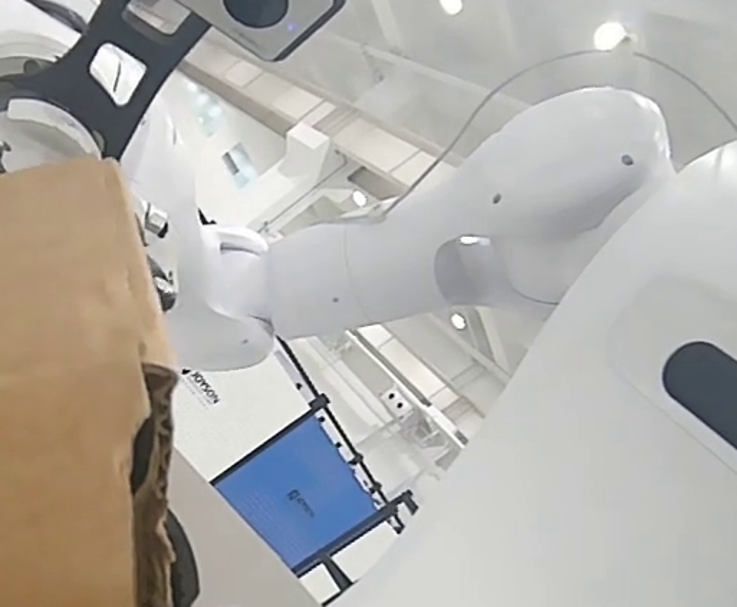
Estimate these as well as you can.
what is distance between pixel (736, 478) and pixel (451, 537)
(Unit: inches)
About 4.9 inches.
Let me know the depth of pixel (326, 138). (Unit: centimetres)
Around 682.3 centimetres.
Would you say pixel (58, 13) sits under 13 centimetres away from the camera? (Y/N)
N
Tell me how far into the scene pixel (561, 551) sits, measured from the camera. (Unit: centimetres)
Its depth is about 30.9 centimetres.
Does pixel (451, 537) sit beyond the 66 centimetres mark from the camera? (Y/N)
N
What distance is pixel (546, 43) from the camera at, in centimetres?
Roughly 573.4 centimetres.
